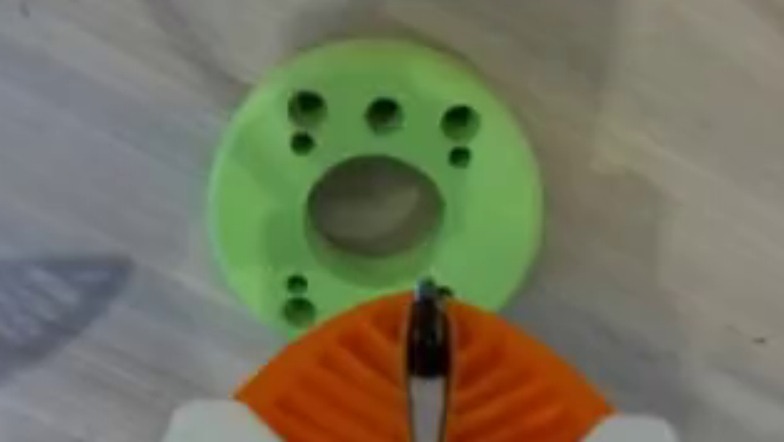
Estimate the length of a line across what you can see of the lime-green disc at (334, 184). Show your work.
Actual size ≈ 8.5 cm
Edges: (209, 199), (535, 162)
Size in pixels = √((535 − 209)² + (199 − 162)²) = 328 px
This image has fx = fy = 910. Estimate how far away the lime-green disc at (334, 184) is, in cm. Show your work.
Distance from the camera = focal length × actual size ÷ size in pixels = 910 × 8.5 ÷ 328 = 23.6 cm
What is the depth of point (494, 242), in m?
0.243
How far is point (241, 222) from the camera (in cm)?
23.9
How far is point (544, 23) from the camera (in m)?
0.235
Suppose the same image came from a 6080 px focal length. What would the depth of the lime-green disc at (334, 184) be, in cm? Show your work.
Distance from the camera = focal length × actual size ÷ size in pixels = 6080 × 8.5 ÷ 328 = 157.6 cm
